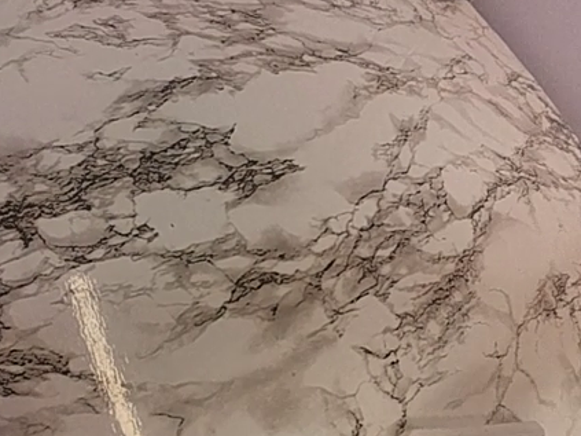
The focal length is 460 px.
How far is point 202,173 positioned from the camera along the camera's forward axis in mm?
293

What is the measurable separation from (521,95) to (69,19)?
1.925 ft

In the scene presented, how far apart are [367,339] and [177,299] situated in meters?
0.119

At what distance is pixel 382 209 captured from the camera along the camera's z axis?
1.130 feet

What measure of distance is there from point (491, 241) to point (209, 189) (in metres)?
0.251

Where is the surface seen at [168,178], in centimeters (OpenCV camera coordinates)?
(-7.6, -2.5, 28.1)

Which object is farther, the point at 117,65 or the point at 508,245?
the point at 508,245

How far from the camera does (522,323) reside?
0.349 metres

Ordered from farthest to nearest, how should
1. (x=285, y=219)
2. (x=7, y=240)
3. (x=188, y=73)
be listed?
(x=188, y=73)
(x=285, y=219)
(x=7, y=240)

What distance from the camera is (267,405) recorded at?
0.231 m

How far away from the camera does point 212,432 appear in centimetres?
21.1

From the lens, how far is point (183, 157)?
29.3 centimetres

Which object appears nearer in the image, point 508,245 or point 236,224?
point 236,224

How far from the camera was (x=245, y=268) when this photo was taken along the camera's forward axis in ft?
0.884

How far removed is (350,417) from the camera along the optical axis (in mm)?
245

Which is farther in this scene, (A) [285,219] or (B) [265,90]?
(B) [265,90]

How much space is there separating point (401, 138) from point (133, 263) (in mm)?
265

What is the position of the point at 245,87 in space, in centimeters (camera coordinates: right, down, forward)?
(-3.5, -10.3, 35.4)

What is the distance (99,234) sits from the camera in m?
0.242

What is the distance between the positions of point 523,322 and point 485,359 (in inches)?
2.67

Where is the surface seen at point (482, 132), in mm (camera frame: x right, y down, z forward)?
(215, -97, 484)

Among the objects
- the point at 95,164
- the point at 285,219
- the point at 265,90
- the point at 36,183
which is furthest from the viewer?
the point at 265,90

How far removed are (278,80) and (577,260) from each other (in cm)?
36.9
